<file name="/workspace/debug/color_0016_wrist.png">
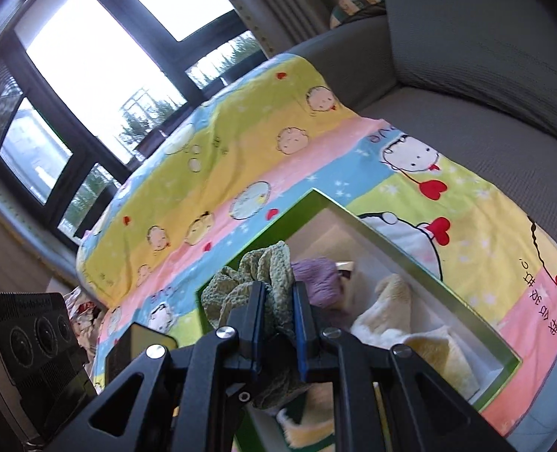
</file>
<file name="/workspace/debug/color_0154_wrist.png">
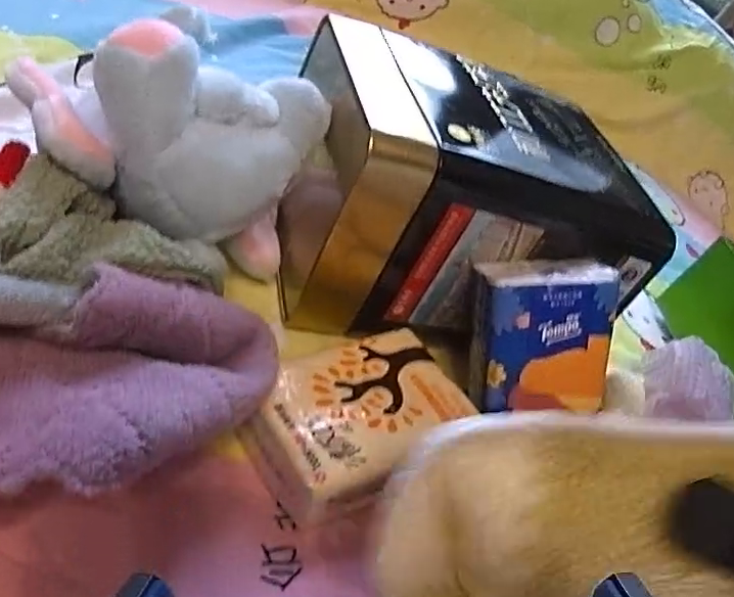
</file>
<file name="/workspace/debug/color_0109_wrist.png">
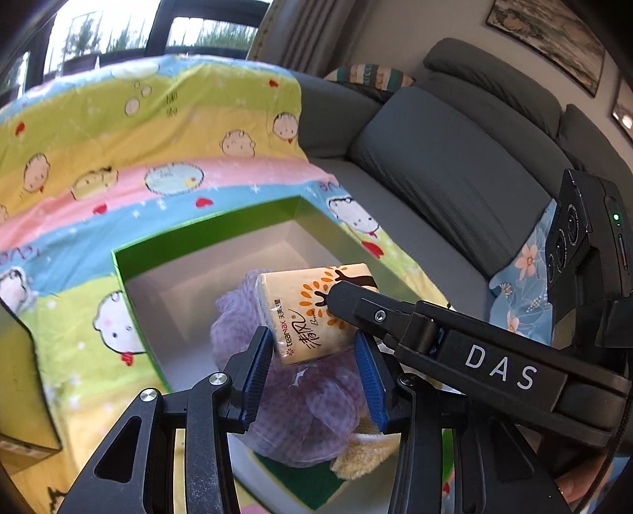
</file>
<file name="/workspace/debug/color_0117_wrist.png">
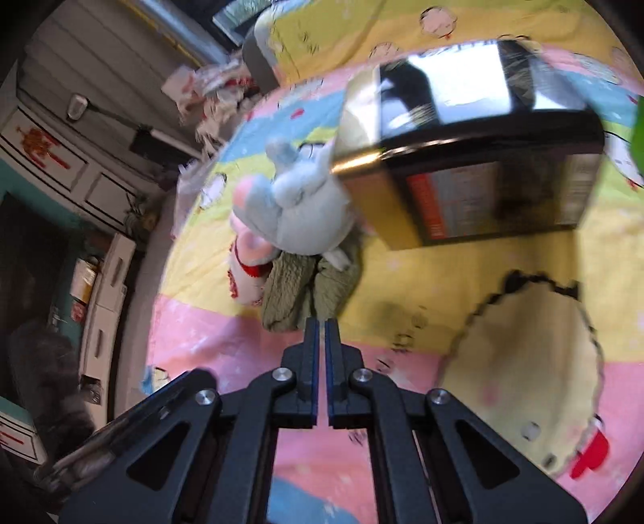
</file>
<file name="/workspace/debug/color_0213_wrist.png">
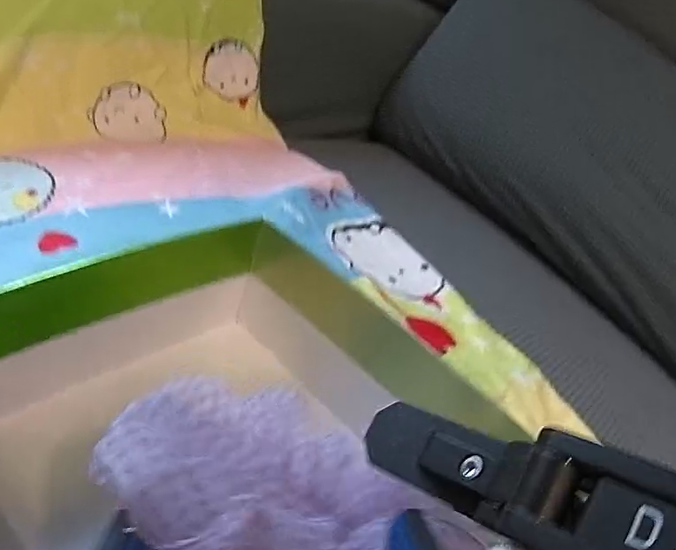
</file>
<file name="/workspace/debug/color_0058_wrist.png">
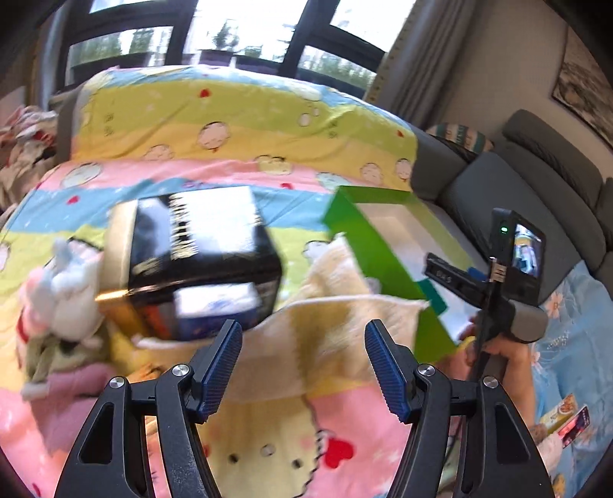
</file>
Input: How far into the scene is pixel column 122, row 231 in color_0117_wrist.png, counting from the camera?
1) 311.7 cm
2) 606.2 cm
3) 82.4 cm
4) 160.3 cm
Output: 4
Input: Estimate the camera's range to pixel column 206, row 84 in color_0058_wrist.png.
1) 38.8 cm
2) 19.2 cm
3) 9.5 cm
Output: 1
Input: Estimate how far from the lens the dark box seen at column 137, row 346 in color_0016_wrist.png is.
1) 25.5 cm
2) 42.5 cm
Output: 1
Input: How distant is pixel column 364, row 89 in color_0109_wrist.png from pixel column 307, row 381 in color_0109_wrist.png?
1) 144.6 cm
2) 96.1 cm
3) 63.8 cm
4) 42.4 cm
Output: 2
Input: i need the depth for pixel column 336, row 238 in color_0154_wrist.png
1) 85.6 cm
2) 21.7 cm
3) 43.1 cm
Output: 2
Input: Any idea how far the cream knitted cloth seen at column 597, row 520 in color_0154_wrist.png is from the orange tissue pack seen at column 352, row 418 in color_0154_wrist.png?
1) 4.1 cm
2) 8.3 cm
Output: 2
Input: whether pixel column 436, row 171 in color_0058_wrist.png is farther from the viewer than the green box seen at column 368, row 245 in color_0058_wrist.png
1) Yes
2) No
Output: 1
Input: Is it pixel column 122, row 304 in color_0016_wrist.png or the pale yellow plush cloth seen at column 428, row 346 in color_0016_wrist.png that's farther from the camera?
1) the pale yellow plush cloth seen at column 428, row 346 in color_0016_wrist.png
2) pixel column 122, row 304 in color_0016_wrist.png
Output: 2
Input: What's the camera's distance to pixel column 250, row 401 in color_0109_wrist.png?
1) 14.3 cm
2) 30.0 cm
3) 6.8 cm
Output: 3
